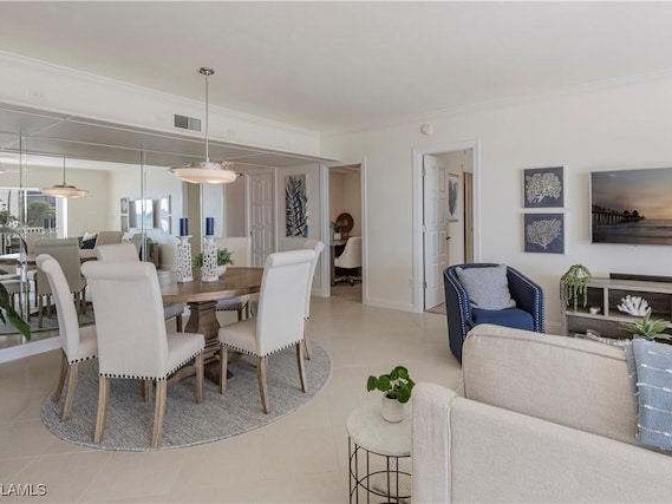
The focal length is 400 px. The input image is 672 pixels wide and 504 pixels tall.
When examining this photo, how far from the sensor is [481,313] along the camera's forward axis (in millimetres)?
3332

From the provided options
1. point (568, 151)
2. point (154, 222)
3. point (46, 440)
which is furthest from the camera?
point (154, 222)

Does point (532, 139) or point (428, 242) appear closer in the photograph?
point (532, 139)

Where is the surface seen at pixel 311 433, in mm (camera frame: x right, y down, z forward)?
(-140, 1039, 2288)

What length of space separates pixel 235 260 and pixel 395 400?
10.7 feet

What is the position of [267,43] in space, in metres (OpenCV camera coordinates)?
(-0.50, -1.52, 2.91)

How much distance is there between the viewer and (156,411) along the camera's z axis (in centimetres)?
221

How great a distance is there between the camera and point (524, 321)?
3231 millimetres

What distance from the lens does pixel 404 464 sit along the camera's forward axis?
1984 mm

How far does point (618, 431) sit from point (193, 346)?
2242mm

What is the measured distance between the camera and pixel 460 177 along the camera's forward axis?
21.1 ft

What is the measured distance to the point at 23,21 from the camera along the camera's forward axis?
2.62m

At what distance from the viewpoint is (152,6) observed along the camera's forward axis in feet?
7.94

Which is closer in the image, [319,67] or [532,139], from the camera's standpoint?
[319,67]

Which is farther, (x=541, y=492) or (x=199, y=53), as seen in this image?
(x=199, y=53)

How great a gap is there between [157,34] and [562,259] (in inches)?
161

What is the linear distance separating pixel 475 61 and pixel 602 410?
3126 mm

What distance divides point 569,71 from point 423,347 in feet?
9.24

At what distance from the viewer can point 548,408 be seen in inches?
38.8

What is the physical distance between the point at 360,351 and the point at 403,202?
2275 mm

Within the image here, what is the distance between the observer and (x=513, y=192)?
171 inches

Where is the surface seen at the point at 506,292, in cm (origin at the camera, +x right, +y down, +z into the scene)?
(154, 36, 360)

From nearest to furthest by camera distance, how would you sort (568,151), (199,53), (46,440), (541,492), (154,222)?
(541,492)
(46,440)
(199,53)
(568,151)
(154,222)
